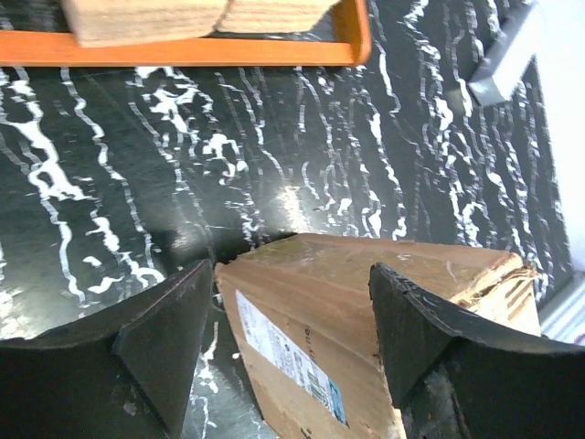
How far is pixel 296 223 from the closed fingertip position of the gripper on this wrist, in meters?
0.213

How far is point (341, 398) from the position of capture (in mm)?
178

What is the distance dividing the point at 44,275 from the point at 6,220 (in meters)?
0.045

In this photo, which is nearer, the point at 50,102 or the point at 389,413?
the point at 389,413

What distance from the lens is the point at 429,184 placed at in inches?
18.04

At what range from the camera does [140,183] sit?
0.289 metres

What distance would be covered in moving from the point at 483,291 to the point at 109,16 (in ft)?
0.865

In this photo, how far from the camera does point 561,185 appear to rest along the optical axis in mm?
631

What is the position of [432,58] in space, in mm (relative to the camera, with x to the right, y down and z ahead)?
(181, -214, 461)

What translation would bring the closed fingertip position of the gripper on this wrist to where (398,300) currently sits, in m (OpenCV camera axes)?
(0.034, 0.005, -0.039)

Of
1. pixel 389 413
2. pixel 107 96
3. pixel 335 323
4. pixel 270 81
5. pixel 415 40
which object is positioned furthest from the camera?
pixel 415 40

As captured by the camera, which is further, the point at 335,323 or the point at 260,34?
the point at 260,34

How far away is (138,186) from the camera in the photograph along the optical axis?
0.288 meters

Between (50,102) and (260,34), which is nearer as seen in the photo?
(50,102)

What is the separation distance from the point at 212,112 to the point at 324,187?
13.5 cm

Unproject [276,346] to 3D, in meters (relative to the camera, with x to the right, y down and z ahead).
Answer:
(-0.012, 0.083, 0.239)

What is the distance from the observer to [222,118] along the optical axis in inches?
12.69

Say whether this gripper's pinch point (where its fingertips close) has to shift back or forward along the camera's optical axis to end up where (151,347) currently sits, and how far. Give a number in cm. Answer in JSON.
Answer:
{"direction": "back", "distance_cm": 6.2}

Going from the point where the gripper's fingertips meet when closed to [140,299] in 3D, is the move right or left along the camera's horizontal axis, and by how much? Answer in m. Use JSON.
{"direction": "left", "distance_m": 0.041}

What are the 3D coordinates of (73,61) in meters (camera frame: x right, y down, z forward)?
(-0.153, -0.112, 0.244)

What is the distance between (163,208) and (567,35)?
2.345 feet

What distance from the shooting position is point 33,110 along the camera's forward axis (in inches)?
9.96

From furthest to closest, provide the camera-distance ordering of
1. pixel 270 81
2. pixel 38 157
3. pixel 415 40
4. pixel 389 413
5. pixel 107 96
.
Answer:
1. pixel 415 40
2. pixel 270 81
3. pixel 107 96
4. pixel 38 157
5. pixel 389 413

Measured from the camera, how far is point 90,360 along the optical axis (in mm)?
61

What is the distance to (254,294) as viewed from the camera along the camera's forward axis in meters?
0.246

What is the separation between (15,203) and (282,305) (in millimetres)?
203

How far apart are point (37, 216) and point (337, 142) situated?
11.01 inches
